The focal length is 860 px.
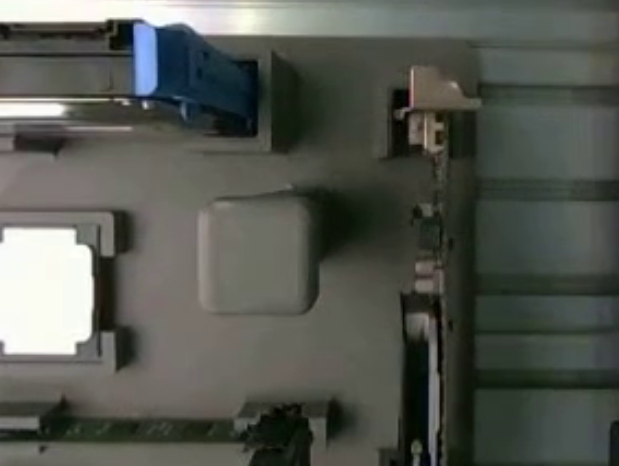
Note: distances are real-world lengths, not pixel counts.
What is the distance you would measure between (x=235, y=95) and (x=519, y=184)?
5.13 inches

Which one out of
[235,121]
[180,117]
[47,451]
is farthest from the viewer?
[47,451]

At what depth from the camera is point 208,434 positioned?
34.6cm

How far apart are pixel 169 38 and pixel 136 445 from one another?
0.192 metres

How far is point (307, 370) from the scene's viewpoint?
361 millimetres

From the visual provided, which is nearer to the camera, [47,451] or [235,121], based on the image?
[235,121]

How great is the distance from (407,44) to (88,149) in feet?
0.449

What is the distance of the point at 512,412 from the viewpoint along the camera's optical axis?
0.359 metres

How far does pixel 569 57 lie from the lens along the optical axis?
13.51 inches

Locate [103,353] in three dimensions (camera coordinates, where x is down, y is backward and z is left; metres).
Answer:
(0.047, -0.355, 0.080)

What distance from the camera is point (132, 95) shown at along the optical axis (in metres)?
0.208

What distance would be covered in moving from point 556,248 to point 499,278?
0.088 feet

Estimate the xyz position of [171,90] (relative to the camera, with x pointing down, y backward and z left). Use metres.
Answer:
(-0.033, -0.205, 0.032)

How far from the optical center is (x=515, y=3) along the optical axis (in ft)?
1.127

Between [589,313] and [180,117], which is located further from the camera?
[589,313]

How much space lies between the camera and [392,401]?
0.359m

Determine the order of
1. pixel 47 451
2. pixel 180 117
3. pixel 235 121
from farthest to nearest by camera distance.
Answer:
pixel 47 451 → pixel 235 121 → pixel 180 117

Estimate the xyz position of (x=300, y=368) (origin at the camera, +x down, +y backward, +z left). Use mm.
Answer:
(56, -361, 3)

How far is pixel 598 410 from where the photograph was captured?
0.355 metres

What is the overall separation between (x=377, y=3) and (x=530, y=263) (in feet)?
0.411

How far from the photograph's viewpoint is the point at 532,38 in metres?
0.344

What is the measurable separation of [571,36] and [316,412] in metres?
0.184

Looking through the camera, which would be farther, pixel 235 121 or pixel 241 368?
pixel 241 368
